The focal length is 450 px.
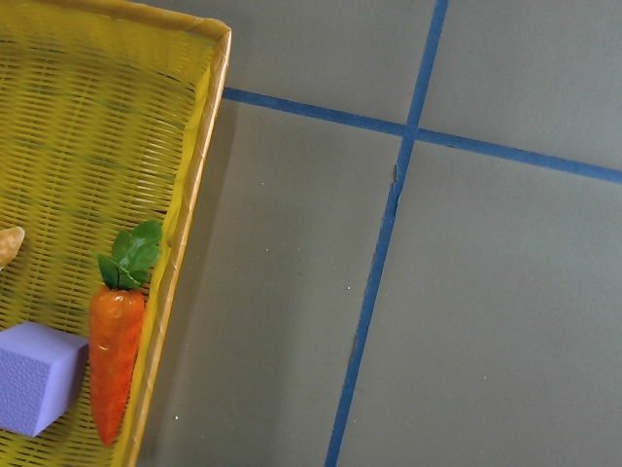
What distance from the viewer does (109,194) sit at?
388 millimetres

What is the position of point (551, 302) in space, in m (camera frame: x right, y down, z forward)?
(0.198, 0.058, 0.372)

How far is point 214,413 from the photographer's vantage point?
0.399 metres

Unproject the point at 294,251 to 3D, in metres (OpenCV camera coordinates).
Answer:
(-0.015, 0.017, 0.386)

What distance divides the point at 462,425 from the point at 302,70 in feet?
1.083

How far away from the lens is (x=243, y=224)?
0.388 m

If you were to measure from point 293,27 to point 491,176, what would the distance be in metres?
0.206

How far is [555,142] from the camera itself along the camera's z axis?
36.5 cm

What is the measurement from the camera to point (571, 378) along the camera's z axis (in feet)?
1.227

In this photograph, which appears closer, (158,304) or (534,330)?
(158,304)

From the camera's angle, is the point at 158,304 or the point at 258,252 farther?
the point at 258,252

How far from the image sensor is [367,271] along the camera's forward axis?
0.383 m

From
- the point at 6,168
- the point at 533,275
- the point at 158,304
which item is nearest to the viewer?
the point at 158,304

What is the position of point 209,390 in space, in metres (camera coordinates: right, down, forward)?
(-0.091, 0.140, 0.398)

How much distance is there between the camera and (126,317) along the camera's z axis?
1.177 feet

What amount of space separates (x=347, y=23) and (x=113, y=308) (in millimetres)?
300

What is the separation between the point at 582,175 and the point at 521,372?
17.0 cm

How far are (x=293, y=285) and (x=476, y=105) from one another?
213 mm

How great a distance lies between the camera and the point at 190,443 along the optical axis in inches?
15.81

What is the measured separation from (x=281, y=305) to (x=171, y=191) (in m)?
0.136

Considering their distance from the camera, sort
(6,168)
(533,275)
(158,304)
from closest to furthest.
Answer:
(158,304)
(533,275)
(6,168)

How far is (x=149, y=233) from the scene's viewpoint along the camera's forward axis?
0.378 metres

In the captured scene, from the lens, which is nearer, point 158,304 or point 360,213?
point 158,304
